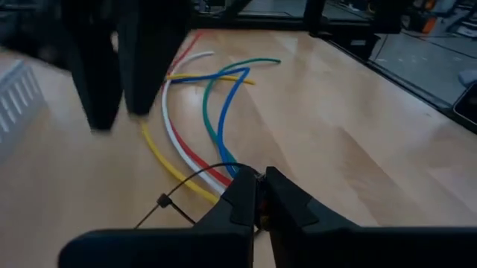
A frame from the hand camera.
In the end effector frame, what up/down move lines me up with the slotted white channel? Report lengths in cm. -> Should be 1.0 centimetres up.
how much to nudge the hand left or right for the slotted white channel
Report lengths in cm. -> I'd say 21.6 centimetres to the left.
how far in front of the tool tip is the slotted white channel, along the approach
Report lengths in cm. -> About 12.6 centimetres along the axis.
